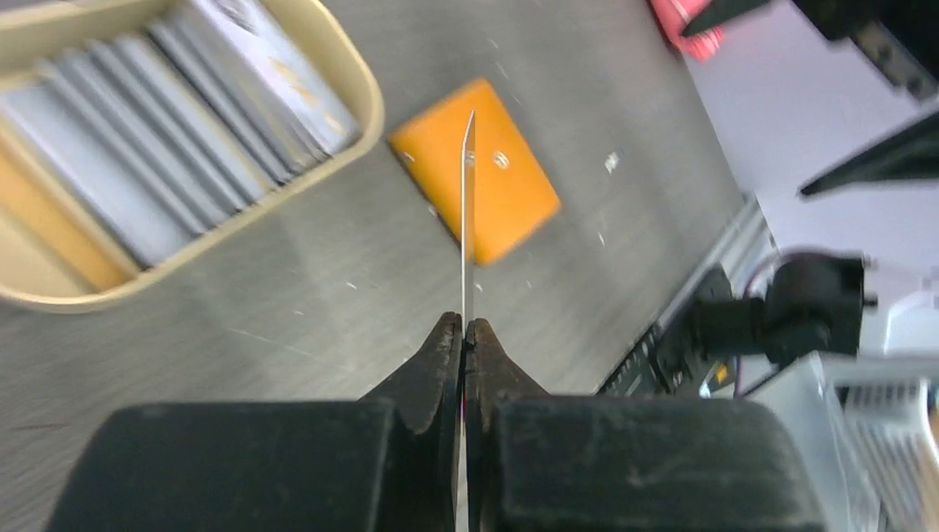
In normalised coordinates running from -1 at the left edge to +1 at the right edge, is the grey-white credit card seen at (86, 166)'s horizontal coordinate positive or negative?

negative

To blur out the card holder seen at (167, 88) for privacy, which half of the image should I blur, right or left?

left

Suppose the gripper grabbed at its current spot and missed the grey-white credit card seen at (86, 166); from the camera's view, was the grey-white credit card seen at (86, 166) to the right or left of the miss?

left

